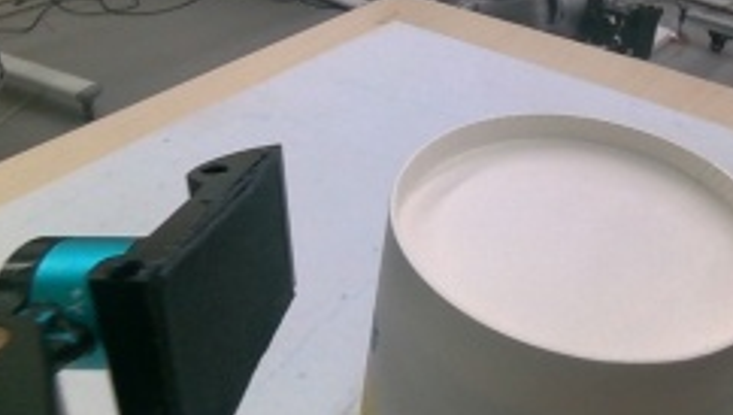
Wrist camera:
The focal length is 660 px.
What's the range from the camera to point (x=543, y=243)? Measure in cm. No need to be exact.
approximately 10 centimeters
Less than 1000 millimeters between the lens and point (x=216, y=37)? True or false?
false
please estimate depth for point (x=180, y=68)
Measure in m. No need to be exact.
approximately 1.93 meters
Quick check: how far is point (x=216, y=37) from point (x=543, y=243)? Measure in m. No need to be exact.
approximately 2.11 meters
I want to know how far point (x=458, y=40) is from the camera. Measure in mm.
approximately 588 millimeters
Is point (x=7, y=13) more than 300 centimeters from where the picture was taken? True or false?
false
